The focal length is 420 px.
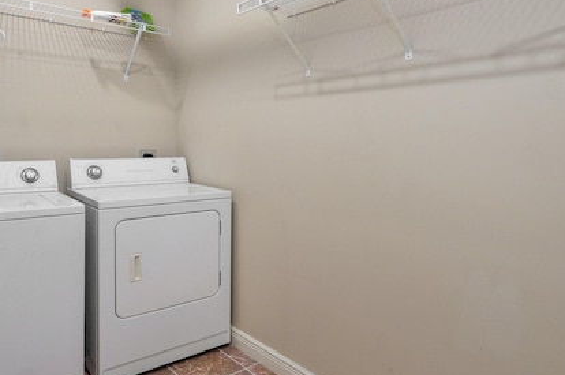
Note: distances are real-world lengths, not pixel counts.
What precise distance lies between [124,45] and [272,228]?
1617 millimetres

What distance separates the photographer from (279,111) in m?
2.18

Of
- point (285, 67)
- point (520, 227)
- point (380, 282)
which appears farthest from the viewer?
point (285, 67)

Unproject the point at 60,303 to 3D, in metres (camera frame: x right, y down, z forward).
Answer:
(-1.02, 0.52, 1.94)

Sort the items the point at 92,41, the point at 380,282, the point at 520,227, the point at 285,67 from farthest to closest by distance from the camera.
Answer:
the point at 92,41 > the point at 285,67 > the point at 380,282 > the point at 520,227

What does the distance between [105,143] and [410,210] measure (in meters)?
1.98

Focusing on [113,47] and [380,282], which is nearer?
[380,282]

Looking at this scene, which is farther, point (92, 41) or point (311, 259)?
point (92, 41)

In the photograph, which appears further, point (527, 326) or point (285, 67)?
point (285, 67)

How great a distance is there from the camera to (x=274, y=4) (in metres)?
1.97

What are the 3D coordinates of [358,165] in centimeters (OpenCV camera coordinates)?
(33, -10, 182)

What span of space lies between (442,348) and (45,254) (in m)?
1.69

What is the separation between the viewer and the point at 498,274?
1425 millimetres

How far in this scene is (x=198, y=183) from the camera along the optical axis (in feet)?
9.21

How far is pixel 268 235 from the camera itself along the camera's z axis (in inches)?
91.3

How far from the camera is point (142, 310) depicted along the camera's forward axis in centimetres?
218

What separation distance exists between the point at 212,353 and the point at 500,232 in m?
1.74

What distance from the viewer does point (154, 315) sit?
7.30 ft

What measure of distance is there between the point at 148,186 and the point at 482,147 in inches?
77.4

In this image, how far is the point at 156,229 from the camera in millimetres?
2175

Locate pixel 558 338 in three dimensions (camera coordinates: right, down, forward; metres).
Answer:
(0.82, 0.44, 1.31)

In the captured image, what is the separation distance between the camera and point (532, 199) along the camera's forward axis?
1.33 m

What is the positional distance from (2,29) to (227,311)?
206 centimetres
